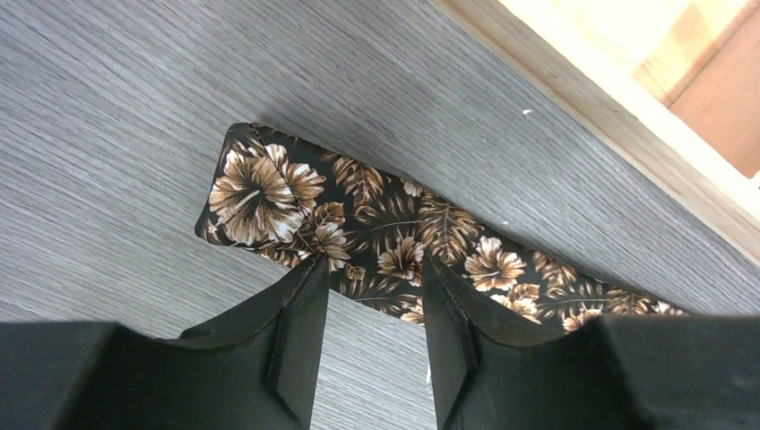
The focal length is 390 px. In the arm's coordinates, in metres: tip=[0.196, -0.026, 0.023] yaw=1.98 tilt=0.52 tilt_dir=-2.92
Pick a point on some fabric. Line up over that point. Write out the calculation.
Fabric: at (302, 202)
Spot straight below the gripper: (373, 263)
Error right in the picture ≈ -0.024 m
Error up in the picture ≈ 0.028 m
Picture right, in the arm's axes = (cos(yaw), sin(yaw)) = (cos(1.98), sin(1.98)) = (-0.398, 0.917)
Picture up, in the arm's axes = (-sin(yaw), cos(yaw)) = (-0.917, -0.398)
Move = error right * picture right + error up * picture up = -0.024 * (-0.398, 0.917) + 0.028 * (-0.917, -0.398) = (-0.016, -0.033) m
New position = tip + move = (0.196, -0.026) + (-0.016, -0.033) = (0.180, -0.059) m
Distance to move = sqrt((-0.016)^2 + (-0.033)^2) = 0.037 m
Already lined up (within 0.02 m)? 0.037 >= 0.02, so no
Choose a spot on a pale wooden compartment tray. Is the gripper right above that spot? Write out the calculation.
Pale wooden compartment tray: at (644, 64)
Spot straight below the gripper: (373, 263)
Error right in the picture ≈ 0.098 m
Error up in the picture ≈ 0.072 m
Picture right, in the arm's axes = (cos(yaw), sin(yaw)) = (cos(1.98), sin(1.98)) = (-0.398, 0.917)
Picture up, in the arm's axes = (-sin(yaw), cos(yaw)) = (-0.917, -0.398)
Move = error right * picture right + error up * picture up = 0.098 * (-0.398, 0.917) + 0.072 * (-0.917, -0.398) = (-0.105, 0.061) m
New position = tip + move = (0.196, -0.026) + (-0.105, 0.061) = (0.091, 0.035) m
Distance to move = sqrt((-0.105)^2 + 0.061^2) = 0.121 m
Lined up (within 0.02 m)? 0.121 >= 0.02, so no
